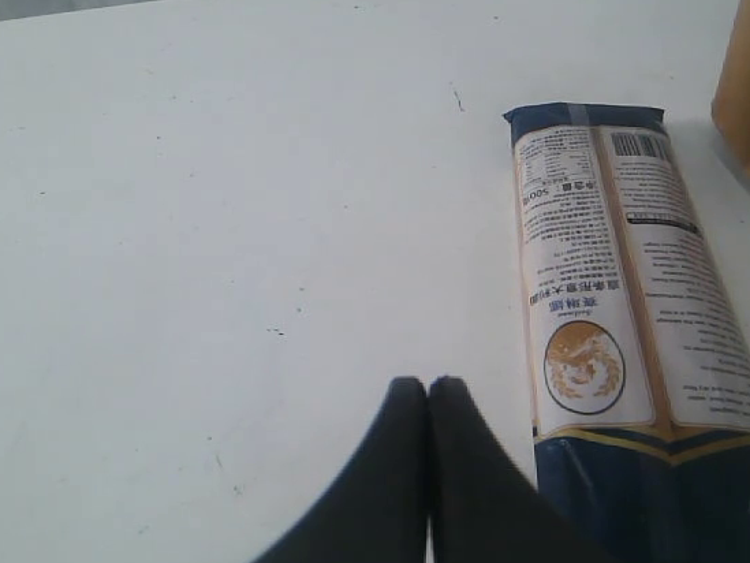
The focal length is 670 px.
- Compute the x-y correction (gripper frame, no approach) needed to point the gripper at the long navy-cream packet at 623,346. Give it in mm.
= right: 80, down: 60
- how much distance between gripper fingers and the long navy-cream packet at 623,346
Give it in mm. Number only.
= 170
